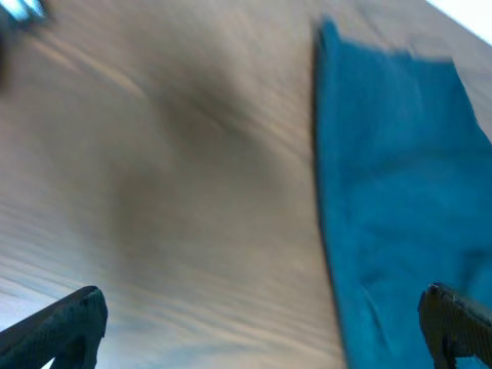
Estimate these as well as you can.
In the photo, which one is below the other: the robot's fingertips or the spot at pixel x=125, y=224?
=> the robot's fingertips
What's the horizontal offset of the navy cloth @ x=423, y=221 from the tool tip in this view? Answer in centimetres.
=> 19.2 right
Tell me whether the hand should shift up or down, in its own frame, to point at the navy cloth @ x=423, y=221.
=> down
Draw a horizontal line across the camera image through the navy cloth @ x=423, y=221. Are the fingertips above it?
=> no
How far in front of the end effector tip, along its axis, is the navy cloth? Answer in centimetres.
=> 26.9
